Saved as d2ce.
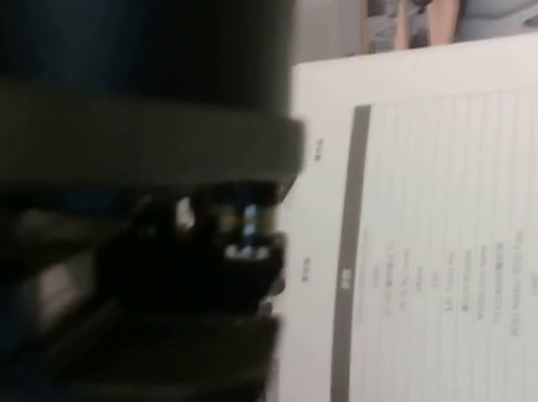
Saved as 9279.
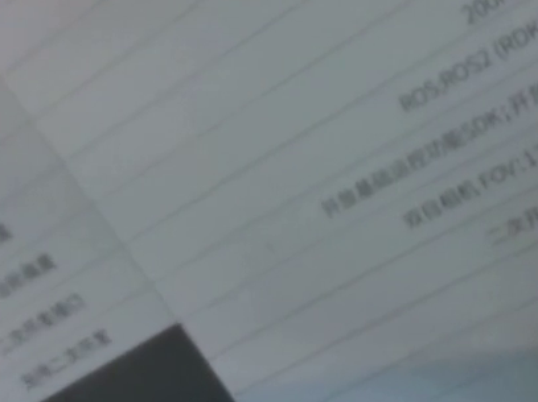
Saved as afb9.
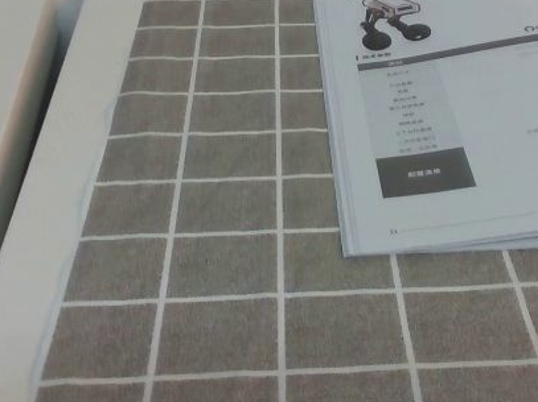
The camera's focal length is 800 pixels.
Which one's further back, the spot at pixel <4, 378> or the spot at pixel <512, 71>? spot at pixel <512, 71>
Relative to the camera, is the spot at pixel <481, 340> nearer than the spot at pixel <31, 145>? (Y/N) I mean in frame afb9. Y
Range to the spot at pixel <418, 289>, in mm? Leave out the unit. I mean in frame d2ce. 281
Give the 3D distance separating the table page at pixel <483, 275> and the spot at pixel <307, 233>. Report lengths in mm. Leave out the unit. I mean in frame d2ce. 78
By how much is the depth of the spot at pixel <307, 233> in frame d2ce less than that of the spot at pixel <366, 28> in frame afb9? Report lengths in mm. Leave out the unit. 191
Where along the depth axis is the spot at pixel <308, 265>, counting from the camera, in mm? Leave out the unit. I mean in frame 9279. 116
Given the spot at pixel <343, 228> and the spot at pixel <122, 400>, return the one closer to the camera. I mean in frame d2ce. spot at pixel <122, 400>
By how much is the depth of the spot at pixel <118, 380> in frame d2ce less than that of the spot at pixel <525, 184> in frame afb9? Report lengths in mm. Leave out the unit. 287
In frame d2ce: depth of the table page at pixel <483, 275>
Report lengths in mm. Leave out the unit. 267
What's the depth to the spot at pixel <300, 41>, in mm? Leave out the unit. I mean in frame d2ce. 354
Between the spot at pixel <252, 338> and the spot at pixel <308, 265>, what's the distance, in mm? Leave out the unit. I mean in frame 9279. 15
